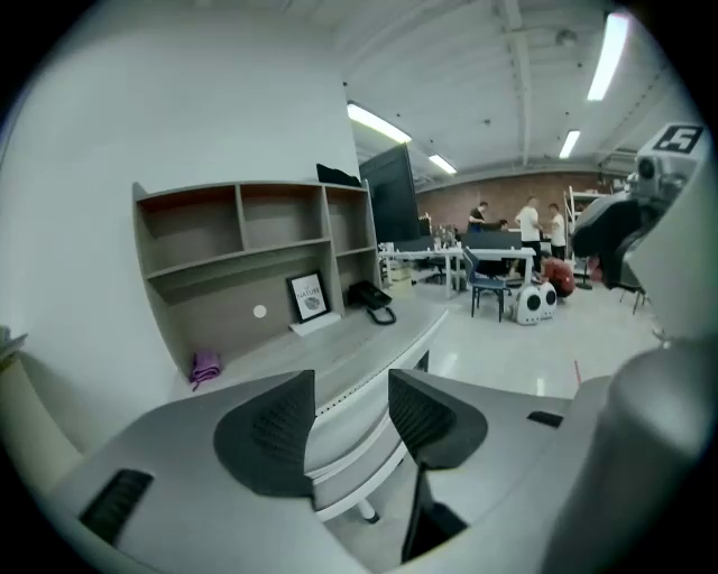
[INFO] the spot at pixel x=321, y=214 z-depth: 0.637 m
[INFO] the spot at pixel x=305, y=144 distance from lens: 0.619 m
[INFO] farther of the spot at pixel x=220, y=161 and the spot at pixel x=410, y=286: the spot at pixel x=410, y=286
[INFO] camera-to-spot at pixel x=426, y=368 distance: 0.736 m
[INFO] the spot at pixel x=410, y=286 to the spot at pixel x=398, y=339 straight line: 3.149 m
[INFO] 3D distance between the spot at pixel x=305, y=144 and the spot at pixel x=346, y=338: 0.859 m
